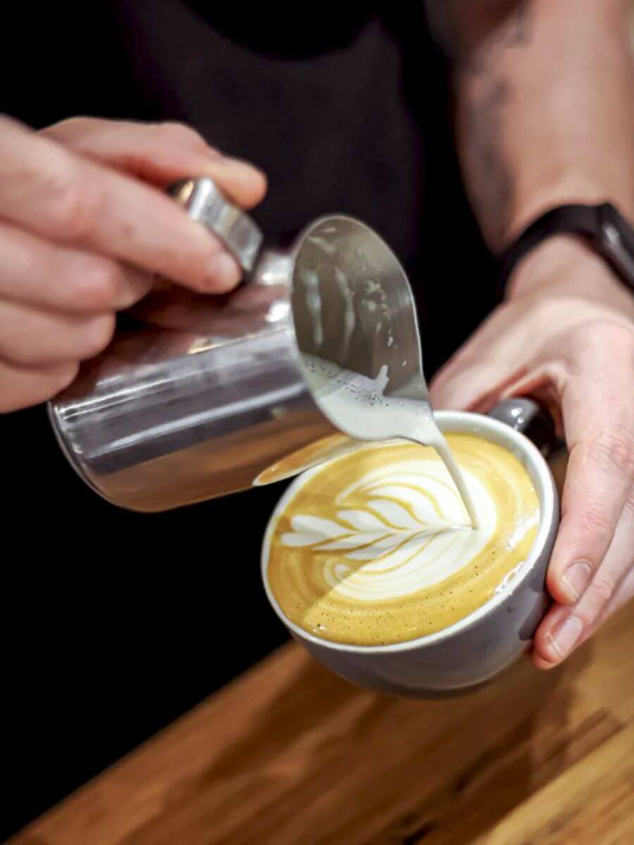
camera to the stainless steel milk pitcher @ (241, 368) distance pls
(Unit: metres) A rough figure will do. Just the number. 0.34
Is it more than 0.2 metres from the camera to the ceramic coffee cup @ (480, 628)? yes
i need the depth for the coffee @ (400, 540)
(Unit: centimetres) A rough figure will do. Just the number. 44
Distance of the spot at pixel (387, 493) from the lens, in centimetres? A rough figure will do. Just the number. 47
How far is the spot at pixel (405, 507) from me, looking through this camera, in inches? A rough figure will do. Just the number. 18
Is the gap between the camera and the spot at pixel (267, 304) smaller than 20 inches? yes
